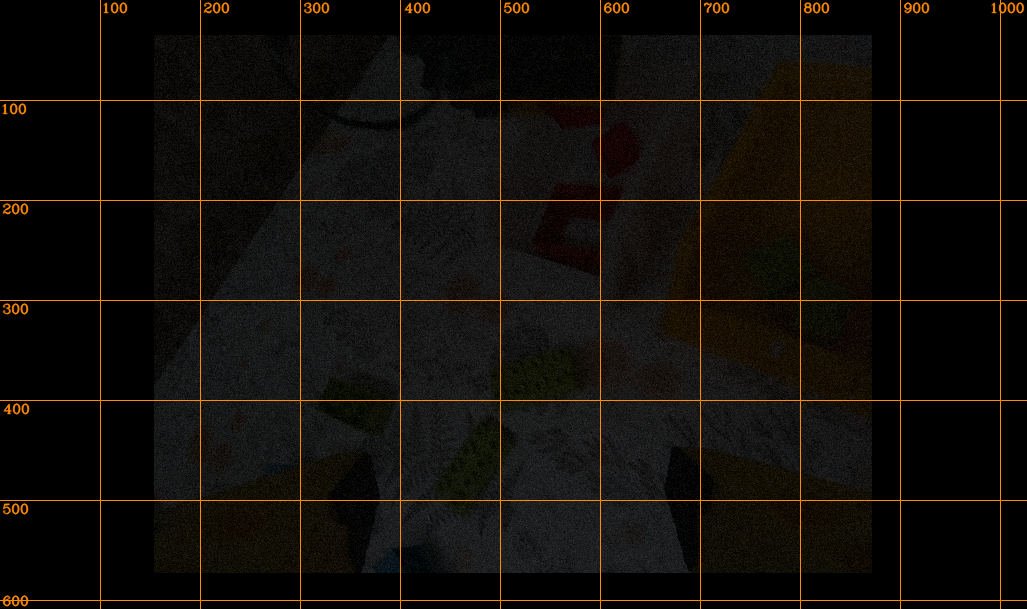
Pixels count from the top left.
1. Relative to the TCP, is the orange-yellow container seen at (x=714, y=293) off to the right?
yes
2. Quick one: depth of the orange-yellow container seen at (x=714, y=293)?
305 millimeters
